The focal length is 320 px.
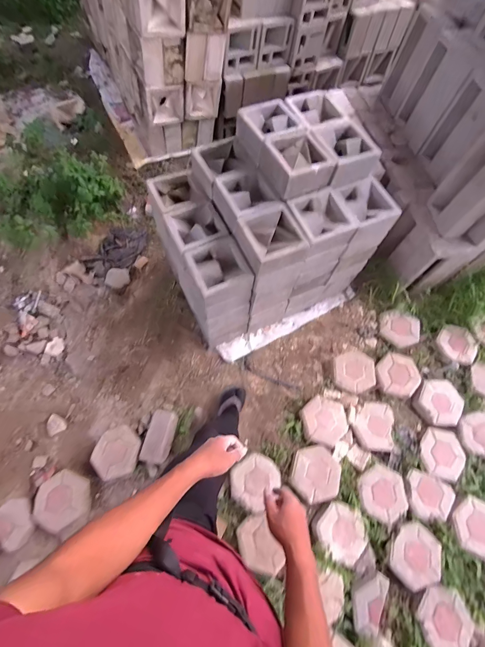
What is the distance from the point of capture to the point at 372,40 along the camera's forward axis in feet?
6.427

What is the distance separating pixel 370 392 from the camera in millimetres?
1471

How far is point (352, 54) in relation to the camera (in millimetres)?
1979

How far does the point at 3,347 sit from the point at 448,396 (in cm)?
215.7

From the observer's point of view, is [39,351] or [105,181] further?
[105,181]

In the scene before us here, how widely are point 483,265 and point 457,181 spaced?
1.606 feet

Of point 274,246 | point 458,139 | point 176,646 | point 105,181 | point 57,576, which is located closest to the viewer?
point 176,646

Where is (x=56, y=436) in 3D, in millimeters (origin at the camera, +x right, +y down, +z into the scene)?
(-841, 513, 1435)

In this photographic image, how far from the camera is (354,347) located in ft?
5.224

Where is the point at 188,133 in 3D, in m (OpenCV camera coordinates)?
(-0.328, -1.161, 1.932)

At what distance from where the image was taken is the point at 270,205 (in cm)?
116.1

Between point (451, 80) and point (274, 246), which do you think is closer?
point (274, 246)

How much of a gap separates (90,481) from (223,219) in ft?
3.988

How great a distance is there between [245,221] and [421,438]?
122.0cm

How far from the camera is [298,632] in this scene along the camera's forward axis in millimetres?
423

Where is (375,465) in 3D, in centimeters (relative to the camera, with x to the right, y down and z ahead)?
(56.7, 60.7, 135.4)

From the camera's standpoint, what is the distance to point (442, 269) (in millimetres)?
1489

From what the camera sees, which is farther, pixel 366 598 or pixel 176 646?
pixel 366 598

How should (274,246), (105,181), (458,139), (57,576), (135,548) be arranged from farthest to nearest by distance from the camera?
(105,181) > (458,139) > (274,246) > (135,548) > (57,576)

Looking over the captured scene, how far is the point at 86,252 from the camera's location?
1772 mm

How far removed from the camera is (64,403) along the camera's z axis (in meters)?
1.497

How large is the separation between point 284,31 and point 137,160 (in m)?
1.061

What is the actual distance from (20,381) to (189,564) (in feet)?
4.817
